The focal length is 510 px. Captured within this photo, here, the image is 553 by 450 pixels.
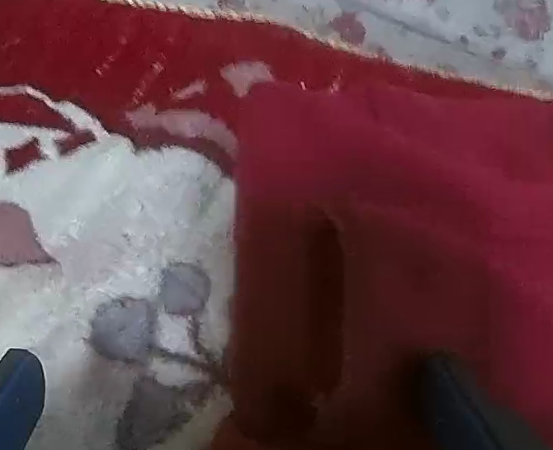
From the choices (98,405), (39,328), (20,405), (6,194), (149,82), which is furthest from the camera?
(149,82)

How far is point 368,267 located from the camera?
5.43 inches

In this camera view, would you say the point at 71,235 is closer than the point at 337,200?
No

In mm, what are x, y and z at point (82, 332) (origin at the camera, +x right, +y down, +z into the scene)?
(-63, 36, 155)

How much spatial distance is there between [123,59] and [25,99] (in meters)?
0.06

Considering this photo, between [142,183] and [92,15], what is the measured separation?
0.16 m

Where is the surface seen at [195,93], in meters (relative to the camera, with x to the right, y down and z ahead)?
(-0.039, -0.064, 0.238)

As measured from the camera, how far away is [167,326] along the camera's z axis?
0.536ft

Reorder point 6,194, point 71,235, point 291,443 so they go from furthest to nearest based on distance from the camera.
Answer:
point 6,194
point 71,235
point 291,443

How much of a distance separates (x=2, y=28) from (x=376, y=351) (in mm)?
287

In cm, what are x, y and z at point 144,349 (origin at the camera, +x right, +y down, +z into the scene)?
(-4.2, 4.0, 15.6)

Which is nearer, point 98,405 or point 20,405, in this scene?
point 20,405

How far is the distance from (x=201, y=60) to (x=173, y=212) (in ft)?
0.37

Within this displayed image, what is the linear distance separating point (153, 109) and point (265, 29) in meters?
0.10

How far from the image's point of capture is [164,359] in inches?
6.16

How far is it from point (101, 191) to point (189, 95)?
0.07 meters

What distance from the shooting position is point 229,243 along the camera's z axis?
0.19m

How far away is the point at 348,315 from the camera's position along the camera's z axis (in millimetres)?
131

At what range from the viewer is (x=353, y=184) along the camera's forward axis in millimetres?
156

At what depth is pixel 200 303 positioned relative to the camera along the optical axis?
170 mm

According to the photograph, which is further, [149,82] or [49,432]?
[149,82]

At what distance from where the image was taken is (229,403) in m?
0.15

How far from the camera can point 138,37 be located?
285 millimetres
